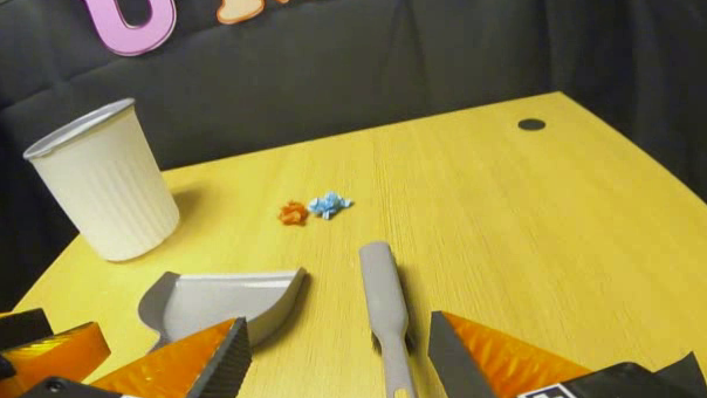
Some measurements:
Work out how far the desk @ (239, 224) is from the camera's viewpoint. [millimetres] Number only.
631
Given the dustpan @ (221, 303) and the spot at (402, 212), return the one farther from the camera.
spot at (402, 212)
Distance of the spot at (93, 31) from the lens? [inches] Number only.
28.8
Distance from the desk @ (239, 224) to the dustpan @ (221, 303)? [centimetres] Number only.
20.5
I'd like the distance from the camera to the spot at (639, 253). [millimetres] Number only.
370
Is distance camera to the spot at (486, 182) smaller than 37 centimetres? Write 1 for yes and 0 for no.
0
